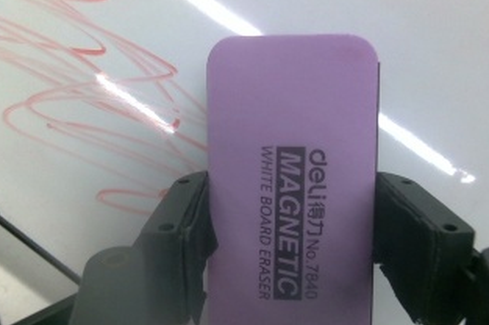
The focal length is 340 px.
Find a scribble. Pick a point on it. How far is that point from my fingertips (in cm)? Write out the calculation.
Where the fingertips would meet: at (287, 196), depth ≈ 11.2 cm
Scribble: at (121, 116), depth ≈ 12.8 cm
Forward = object depth - fingertip depth = 12.8 - 11.2 = 1.6 cm
Right of the fingertips ≈ -6.1 cm
Down from the fingertips ≈ -2.9 cm
Distance = √(forward² + right² + down²) = √(1.6² + (-6.1)² + (-2.9)²) = 6.9 cm
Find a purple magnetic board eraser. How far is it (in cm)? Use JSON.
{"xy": [294, 83], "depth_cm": 8.5}
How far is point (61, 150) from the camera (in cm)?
13.0
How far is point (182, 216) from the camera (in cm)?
7.3
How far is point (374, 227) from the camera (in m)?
0.09
